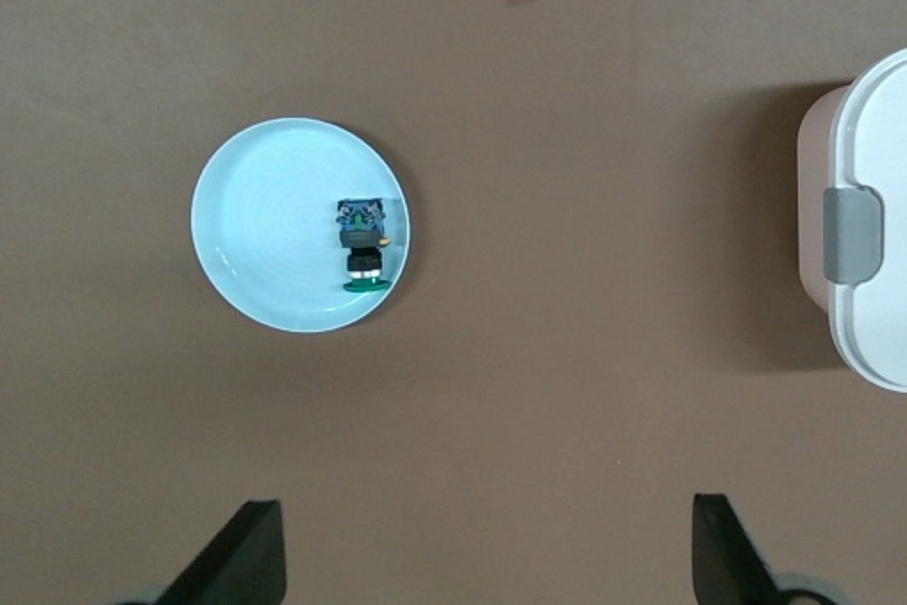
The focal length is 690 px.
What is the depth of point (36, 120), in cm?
58.5
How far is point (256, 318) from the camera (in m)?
0.598
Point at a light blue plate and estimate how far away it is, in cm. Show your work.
Pixel: (266, 231)
Edge pixels: (222, 147), (380, 304)
Apparent size = sqrt((380 - 222)^2 + (304 - 147)^2) = 223 px
Real size ≈ 18.6 cm
Depth = focal length * real size / apparent size = 690 * 18.6 / 223 = 57.6 cm
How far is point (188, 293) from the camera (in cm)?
61.4
